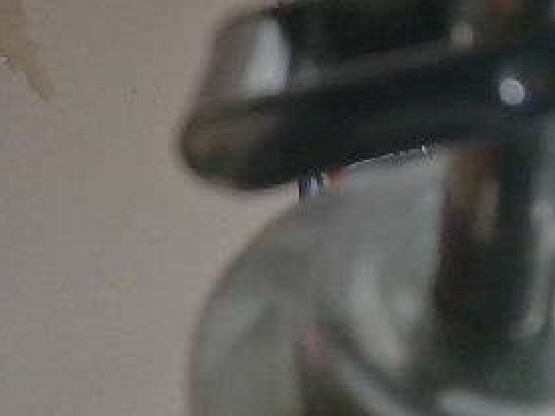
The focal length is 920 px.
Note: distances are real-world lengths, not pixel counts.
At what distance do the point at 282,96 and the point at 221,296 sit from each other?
4.1 cm

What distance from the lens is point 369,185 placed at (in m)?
0.145

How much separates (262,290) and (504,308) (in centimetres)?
3.9

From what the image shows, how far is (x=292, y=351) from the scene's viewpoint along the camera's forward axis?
0.132 meters

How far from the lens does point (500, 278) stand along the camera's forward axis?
119mm

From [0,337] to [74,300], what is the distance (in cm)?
5.1

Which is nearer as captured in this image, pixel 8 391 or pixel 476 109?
pixel 476 109

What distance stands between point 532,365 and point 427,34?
48mm

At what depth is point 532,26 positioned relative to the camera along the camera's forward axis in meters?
0.103

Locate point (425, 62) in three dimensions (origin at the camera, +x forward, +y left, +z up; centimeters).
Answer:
(11.0, -1.8, 1.8)

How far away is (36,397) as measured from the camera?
0.396 meters

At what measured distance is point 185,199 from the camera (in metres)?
0.513

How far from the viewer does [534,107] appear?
105 millimetres

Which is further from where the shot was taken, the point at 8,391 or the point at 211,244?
the point at 211,244

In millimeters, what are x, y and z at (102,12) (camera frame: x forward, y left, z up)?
(439, 82, 92)

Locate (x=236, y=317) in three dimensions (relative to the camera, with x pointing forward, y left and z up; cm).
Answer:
(14.0, 0.6, -1.7)

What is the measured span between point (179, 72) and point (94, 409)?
0.185m

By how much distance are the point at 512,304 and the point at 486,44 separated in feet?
0.120

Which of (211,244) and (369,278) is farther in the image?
(211,244)

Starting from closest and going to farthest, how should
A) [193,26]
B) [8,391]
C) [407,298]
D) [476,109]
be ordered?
[476,109]
[407,298]
[8,391]
[193,26]

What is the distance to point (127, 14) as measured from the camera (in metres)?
0.459

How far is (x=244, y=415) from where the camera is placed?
0.128 meters

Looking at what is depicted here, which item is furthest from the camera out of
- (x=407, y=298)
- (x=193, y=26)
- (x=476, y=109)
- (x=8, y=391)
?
(x=193, y=26)
